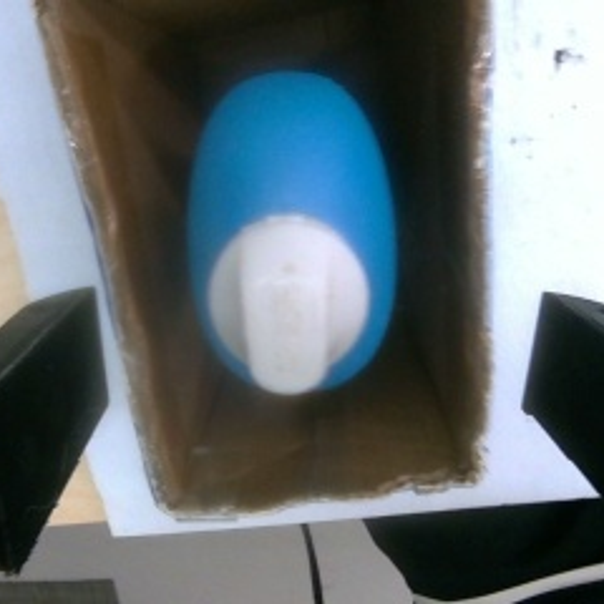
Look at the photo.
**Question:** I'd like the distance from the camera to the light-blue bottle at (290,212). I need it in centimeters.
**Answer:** 12 cm

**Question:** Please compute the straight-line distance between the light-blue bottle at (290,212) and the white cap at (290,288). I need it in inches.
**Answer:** 1 in

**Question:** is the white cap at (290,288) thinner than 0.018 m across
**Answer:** No

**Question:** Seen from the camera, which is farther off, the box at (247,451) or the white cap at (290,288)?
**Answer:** The box

